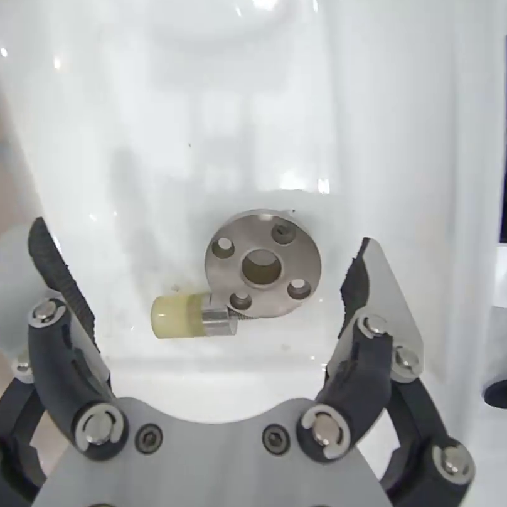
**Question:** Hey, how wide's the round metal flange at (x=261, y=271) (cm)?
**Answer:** Maybe 5.6 centimetres.

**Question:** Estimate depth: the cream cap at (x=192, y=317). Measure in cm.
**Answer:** About 17.0 centimetres.

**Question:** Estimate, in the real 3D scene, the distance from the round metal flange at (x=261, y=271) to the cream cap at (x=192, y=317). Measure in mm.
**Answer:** Close to 51 millimetres.

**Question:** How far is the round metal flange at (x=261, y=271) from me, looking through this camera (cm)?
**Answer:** Roughly 14.9 centimetres from the viewpoint.

